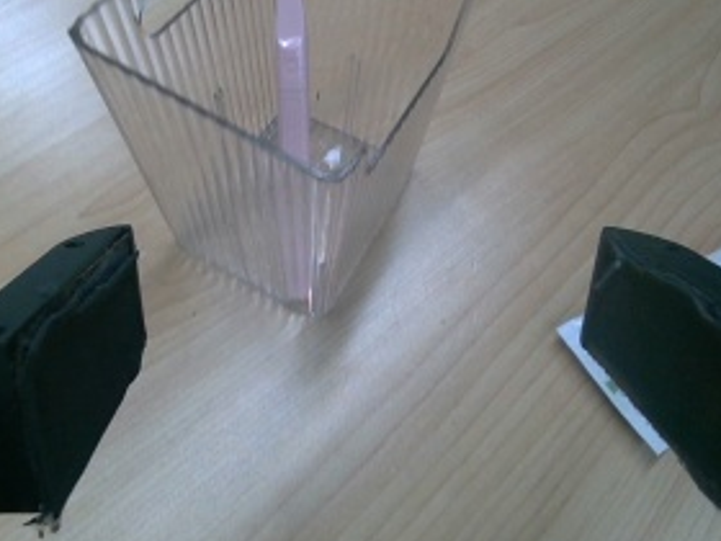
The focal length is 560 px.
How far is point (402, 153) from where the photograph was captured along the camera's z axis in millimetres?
221

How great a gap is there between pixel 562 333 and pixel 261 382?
0.127 metres

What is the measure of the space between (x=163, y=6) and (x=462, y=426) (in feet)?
0.621

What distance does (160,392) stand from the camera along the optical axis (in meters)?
0.221

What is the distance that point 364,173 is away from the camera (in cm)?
17.0

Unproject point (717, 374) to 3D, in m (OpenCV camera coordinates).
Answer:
(0.044, 0.013, 0.071)

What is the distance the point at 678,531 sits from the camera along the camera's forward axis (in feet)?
0.707

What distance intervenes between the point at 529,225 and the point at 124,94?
0.629 ft

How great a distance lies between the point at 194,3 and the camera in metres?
0.195

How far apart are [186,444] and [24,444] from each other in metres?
0.160

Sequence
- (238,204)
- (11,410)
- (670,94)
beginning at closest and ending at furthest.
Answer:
(11,410)
(238,204)
(670,94)

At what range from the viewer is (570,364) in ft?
0.798

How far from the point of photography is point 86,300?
0.074 meters

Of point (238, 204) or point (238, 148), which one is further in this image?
point (238, 204)

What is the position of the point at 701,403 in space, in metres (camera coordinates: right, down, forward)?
(0.044, 0.017, 0.074)

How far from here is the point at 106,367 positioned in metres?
0.079

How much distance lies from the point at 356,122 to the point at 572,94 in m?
0.131

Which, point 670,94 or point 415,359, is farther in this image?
point 670,94

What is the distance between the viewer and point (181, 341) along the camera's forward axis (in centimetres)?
23.2

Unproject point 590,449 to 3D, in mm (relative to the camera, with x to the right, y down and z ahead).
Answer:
(91, 71, 227)

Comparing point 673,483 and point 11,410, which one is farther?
point 673,483

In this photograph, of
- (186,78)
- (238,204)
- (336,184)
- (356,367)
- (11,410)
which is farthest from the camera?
(356,367)

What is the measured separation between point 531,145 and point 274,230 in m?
0.170
